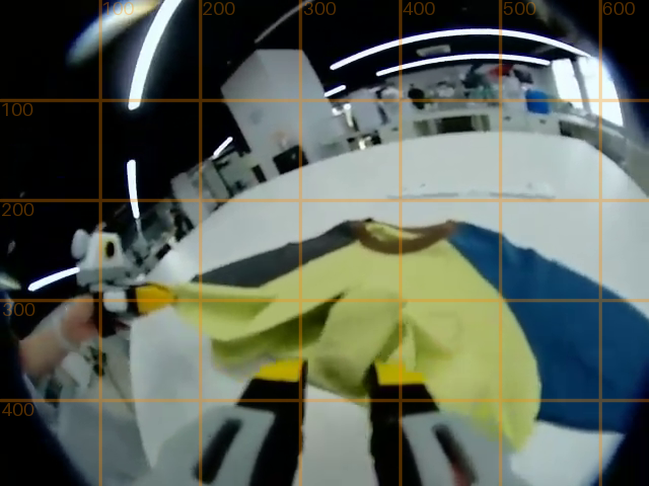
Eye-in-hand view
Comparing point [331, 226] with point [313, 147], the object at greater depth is point [313, 147].
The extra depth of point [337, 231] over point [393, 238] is 0.08 meters.
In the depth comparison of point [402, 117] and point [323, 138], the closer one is point [402, 117].
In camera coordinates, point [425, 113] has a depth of 1.67 meters.
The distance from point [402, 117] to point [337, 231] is 2.19 meters.
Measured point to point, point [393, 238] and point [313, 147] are 2.67 meters apart.
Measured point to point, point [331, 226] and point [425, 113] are 2.21 meters apart.
